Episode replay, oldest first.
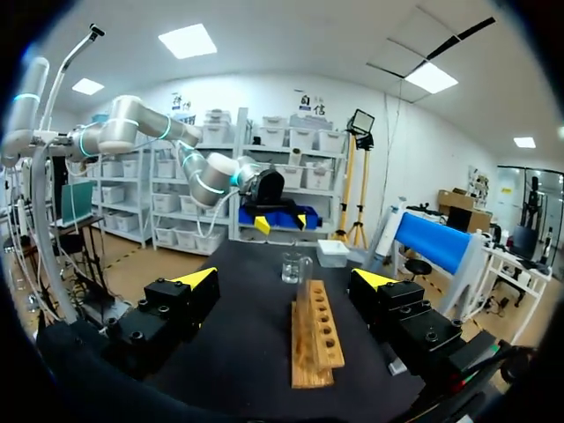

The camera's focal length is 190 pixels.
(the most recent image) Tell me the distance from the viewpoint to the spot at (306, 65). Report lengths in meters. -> 1.97 m
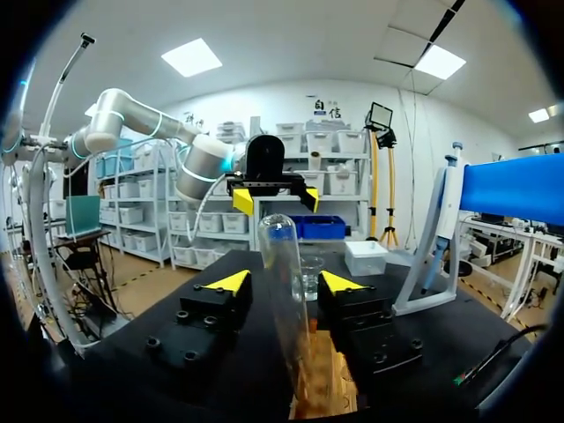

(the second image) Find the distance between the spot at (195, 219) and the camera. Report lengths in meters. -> 2.16 m
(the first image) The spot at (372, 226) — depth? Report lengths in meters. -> 2.58 m
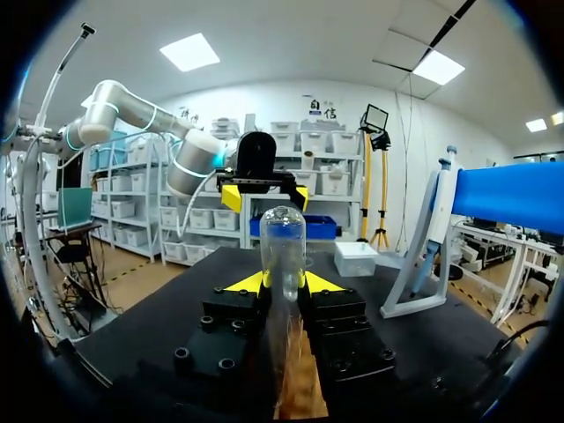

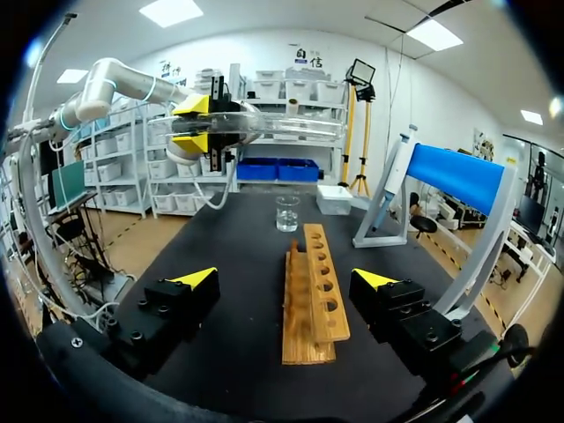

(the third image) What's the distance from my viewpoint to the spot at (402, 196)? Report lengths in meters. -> 2.19 m
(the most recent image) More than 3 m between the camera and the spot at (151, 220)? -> no
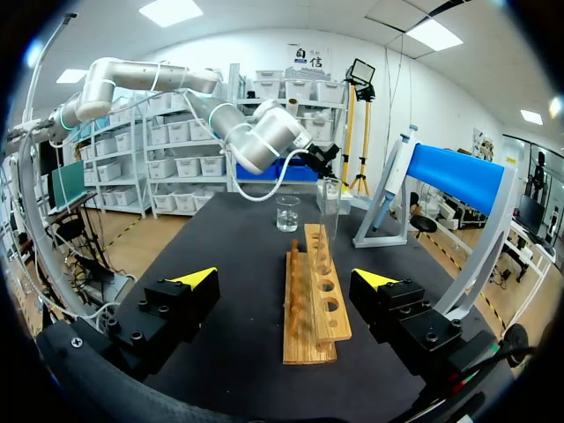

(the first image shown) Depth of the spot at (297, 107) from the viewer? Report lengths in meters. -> 2.31 m
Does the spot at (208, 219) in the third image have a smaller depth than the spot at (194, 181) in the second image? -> no
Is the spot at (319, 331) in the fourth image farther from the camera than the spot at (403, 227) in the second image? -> no
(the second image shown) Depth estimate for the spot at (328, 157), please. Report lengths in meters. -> 1.75 m
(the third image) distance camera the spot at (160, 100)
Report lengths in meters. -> 2.40 m
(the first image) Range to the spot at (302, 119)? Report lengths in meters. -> 2.34 m
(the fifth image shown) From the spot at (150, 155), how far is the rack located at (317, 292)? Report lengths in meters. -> 2.95 m
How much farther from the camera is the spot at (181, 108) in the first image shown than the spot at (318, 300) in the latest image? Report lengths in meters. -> 2.07 m
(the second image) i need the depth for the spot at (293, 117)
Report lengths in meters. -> 2.27 m
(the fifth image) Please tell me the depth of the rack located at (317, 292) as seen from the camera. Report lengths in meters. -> 0.20 m
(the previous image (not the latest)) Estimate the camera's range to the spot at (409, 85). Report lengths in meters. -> 1.90 m
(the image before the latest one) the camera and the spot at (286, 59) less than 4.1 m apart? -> yes
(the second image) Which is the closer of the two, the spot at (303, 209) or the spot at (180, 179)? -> the spot at (180, 179)
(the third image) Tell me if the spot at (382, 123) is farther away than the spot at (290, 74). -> no
